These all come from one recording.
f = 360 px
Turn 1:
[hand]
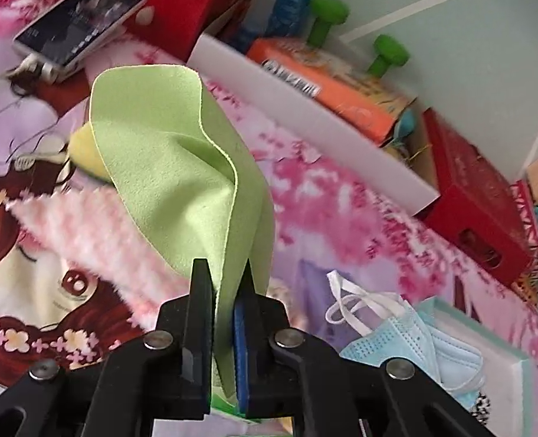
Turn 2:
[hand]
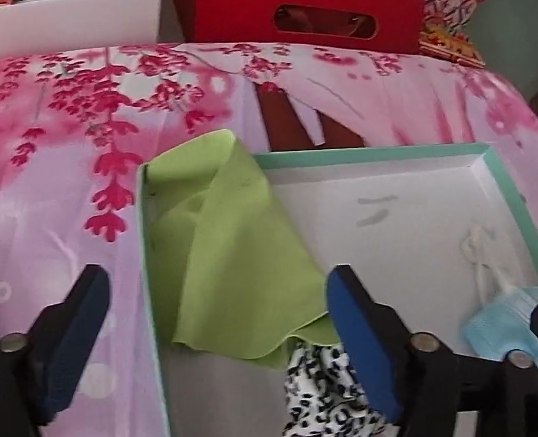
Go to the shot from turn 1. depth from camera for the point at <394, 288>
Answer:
404 mm
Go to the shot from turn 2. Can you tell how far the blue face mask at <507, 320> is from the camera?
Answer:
188 mm
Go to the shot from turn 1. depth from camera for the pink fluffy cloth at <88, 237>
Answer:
225 mm
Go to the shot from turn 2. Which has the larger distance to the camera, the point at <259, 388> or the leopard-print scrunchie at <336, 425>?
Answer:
the point at <259, 388>
